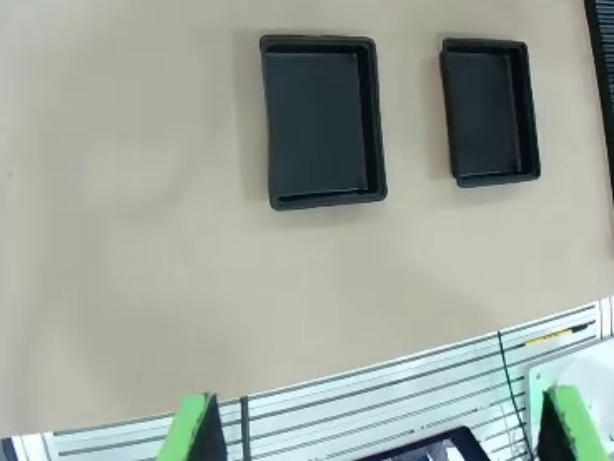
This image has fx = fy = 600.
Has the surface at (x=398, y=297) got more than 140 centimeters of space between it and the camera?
nope

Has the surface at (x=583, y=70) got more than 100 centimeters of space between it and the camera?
nope

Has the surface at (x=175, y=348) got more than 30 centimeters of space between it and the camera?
yep

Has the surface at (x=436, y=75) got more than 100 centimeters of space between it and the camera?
nope

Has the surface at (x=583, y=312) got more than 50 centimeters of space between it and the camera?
yep

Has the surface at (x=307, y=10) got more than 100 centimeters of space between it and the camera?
nope

